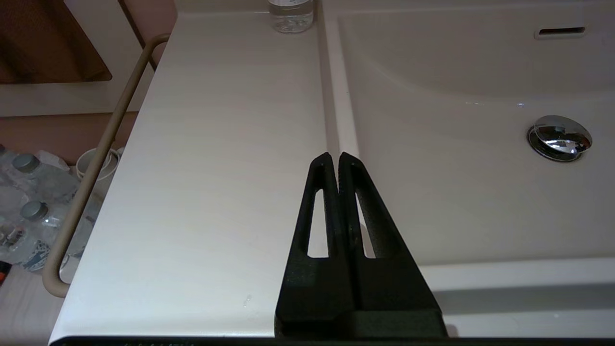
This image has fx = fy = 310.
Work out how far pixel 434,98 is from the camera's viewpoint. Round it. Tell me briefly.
Pixel 434,98 is at a depth of 46 cm.
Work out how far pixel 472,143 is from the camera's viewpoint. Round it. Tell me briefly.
Pixel 472,143 is at a depth of 42 cm.
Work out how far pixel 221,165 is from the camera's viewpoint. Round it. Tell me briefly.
Pixel 221,165 is at a depth of 34 cm.
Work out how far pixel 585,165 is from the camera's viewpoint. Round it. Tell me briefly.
Pixel 585,165 is at a depth of 39 cm.
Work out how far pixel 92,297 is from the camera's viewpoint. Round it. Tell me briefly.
Pixel 92,297 is at a depth of 26 cm.
